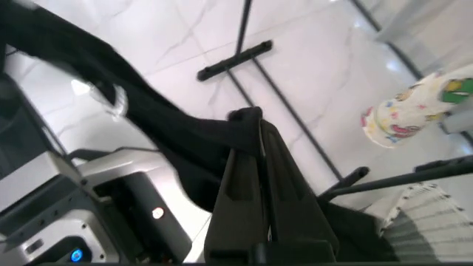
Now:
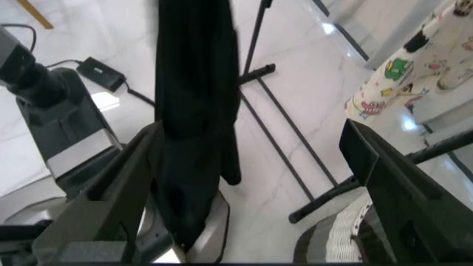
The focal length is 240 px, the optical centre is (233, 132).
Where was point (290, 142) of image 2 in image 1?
[289, 131]
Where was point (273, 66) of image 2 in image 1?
[269, 43]
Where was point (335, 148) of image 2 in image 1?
[342, 137]
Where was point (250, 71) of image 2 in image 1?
[243, 51]
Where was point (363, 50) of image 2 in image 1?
[374, 18]
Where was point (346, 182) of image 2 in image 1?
[353, 177]
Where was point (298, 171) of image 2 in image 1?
[300, 166]
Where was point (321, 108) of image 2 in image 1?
[325, 90]
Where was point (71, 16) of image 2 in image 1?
out of view
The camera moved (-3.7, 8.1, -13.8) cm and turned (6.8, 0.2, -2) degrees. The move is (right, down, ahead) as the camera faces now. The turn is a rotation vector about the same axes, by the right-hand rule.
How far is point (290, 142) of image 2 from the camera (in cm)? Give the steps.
Same point in image 1: (289, 131)
Lens distortion: small
With the camera's turn undone = (289, 131) rotated by (-6.8, -0.2, 2) degrees = (288, 162)
Shift in y = 162 - 142 = 20 px
Pixels from centre = 162 - 132 = 30 px
Depth = (focal length · move down - pixels from centre · move ahead) / shift = (240 · 8.1 - 30 · (-13.8)) / 20 = (1944 - (-414)) / 20 = 2358 / 20 = 117.9 cm
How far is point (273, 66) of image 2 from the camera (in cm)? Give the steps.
Same point in image 1: (269, 43)
Lens distortion: small
With the camera's turn undone = (269, 43) rotated by (-6.8, -0.2, 2) degrees = (269, 75)
Shift in y = 75 - 66 = 9 px, too small to triangulate
Depth by eye ≈ 131.7 cm
